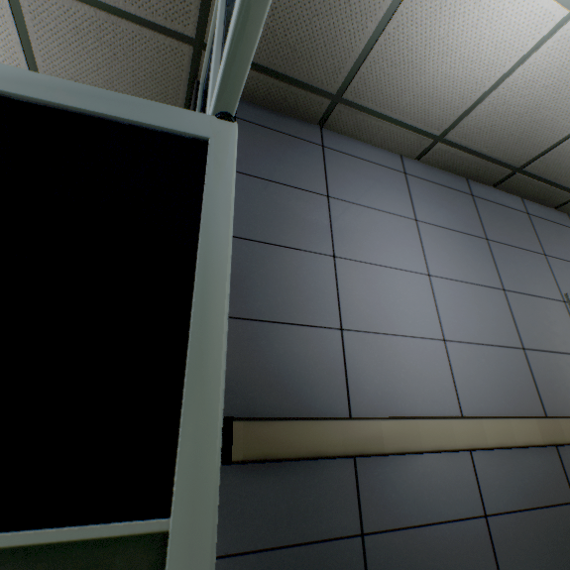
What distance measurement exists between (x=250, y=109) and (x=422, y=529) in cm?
276

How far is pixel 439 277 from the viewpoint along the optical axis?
2.43m

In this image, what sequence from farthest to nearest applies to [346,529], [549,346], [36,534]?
1. [549,346]
2. [346,529]
3. [36,534]

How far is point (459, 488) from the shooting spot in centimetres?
181

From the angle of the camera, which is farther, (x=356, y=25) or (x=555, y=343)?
(x=555, y=343)

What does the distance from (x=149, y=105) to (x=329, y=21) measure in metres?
1.57

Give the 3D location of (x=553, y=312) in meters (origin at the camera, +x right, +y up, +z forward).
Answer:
(2.34, -0.24, 2.86)

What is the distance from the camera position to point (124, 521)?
547mm

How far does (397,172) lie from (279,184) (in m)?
1.20

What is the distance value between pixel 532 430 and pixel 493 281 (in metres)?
1.13

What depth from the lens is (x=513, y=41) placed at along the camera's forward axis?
2017 millimetres

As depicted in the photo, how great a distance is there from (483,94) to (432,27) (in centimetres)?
73

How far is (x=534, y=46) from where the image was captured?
2.06 metres

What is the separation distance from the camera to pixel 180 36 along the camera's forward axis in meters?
1.91

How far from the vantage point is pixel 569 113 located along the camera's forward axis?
8.28ft

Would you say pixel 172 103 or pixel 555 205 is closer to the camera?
pixel 172 103

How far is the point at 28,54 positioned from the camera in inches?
77.1

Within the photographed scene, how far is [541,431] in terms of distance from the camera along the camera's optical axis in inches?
84.8

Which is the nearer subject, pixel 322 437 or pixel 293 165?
pixel 322 437

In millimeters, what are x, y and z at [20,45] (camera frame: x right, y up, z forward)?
(-1659, 1501, 1899)

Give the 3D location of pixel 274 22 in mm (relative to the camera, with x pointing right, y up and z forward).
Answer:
(-70, 1562, 1856)

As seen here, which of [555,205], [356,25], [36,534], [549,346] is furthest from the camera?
[555,205]

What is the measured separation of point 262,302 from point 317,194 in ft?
3.13
